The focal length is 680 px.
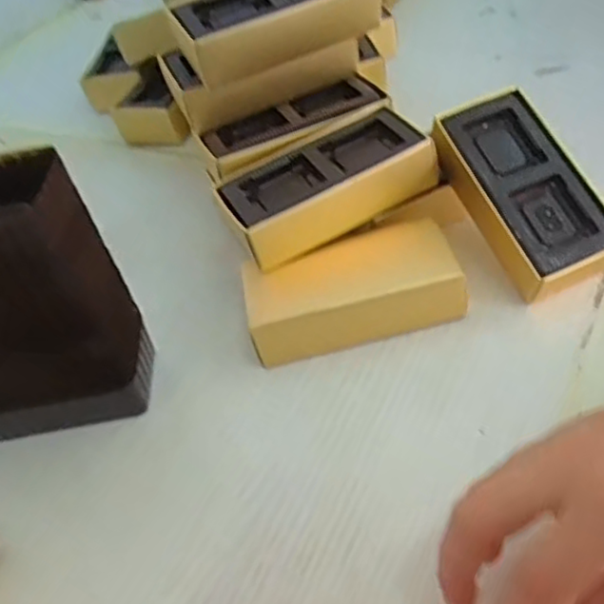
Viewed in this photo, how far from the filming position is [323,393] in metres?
0.34

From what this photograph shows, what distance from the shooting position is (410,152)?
368mm

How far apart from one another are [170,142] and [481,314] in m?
0.30

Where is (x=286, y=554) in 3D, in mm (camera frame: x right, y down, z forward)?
(-6, 109, 291)

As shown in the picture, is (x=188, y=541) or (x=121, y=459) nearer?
(x=188, y=541)

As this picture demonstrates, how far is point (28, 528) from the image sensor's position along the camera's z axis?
327 millimetres

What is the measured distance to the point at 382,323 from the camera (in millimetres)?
362

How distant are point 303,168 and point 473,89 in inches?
10.25

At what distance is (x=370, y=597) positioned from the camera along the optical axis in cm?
27.0

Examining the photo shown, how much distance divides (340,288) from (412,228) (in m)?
0.06

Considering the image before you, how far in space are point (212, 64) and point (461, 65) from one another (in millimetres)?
283

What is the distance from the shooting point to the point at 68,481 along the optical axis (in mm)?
340

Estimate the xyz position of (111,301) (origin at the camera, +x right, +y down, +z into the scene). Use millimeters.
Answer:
(-93, 0, 338)

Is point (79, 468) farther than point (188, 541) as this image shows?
Yes

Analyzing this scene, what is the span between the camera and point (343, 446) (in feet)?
1.05

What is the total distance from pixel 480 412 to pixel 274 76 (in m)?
0.24

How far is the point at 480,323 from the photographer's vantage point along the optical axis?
0.36 m

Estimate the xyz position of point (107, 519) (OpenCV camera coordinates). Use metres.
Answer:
(-0.091, 0.102, 0.322)

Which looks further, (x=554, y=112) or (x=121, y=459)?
(x=554, y=112)

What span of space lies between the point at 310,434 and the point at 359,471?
33 mm

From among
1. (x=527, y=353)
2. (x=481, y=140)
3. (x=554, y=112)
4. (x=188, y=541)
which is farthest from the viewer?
(x=554, y=112)

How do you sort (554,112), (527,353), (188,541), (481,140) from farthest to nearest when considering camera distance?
(554,112), (481,140), (527,353), (188,541)

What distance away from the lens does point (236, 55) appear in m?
0.39
